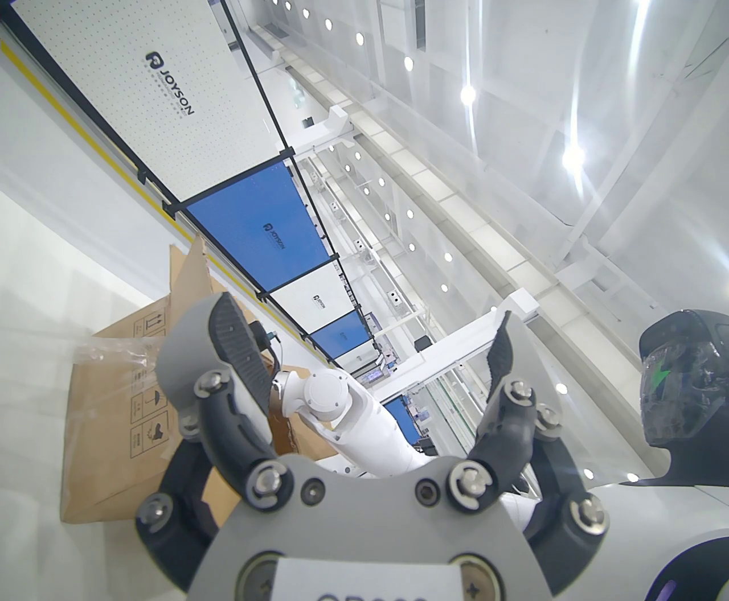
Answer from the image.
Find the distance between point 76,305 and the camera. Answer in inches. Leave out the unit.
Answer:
15.7
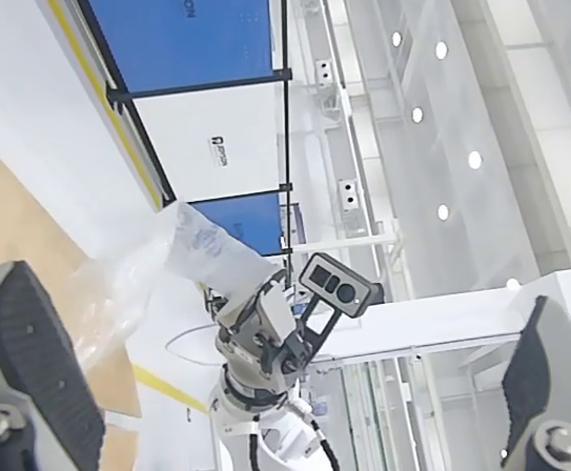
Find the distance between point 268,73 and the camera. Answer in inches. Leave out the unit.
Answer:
132.7
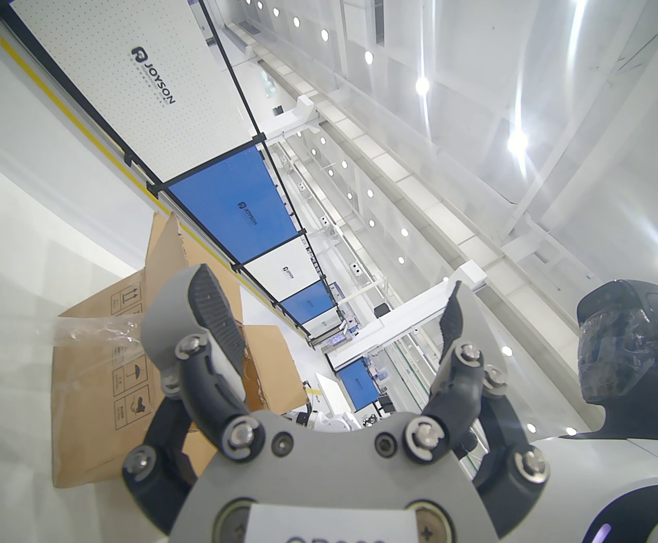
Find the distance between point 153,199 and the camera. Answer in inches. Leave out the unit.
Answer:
87.9
